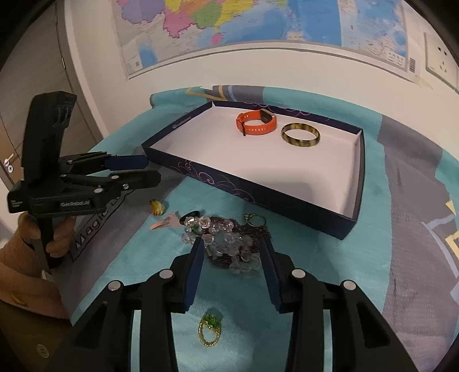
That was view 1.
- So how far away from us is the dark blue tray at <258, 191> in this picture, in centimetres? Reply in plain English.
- Around 16.0 cm.
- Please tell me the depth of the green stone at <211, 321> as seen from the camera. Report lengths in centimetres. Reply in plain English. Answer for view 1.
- About 10.4 cm from the camera.
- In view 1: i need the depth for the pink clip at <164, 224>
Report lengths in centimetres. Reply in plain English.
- Roughly 17.6 cm.
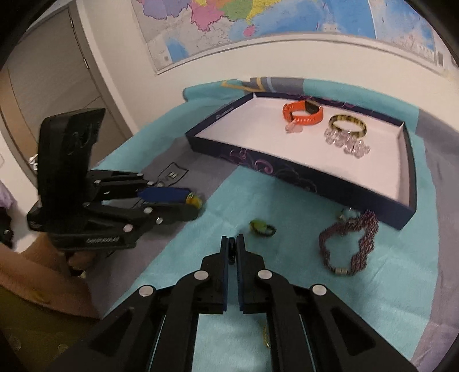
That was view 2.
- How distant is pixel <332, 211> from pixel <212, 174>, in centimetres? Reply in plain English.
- It's about 14.6 cm.
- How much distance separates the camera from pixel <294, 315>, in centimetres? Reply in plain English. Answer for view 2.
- Roughly 5.1 cm.
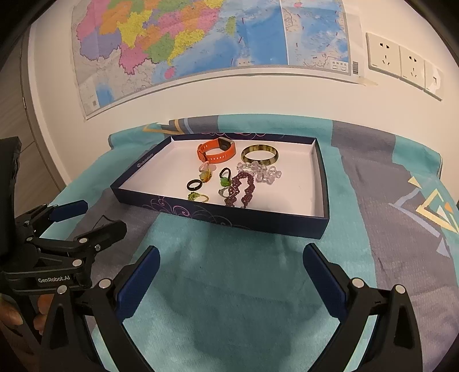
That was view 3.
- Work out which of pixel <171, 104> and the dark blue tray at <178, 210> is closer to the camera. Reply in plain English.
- Should be the dark blue tray at <178, 210>.
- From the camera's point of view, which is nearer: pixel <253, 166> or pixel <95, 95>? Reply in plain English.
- Pixel <253, 166>, by the look of it.
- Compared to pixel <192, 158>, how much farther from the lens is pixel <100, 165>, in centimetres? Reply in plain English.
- 8.5 cm.
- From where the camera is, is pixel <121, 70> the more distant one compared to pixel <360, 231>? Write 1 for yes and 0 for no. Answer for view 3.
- 1
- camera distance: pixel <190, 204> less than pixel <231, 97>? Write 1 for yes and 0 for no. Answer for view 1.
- 1
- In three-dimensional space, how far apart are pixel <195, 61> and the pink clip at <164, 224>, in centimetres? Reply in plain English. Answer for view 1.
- I'd say 44.3 cm.
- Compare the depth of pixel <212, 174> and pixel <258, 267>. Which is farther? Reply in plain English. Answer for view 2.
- It would be pixel <212, 174>.
